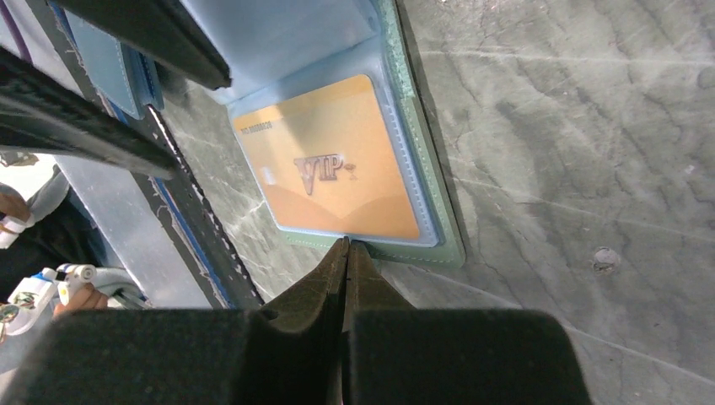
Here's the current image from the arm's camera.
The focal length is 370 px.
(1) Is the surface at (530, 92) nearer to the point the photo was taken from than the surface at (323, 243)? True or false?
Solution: true
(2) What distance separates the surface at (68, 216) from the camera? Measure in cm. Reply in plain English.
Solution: I'd estimate 91.5 centimetres.
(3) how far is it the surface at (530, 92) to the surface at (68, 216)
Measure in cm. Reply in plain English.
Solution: It's about 114.5 centimetres.
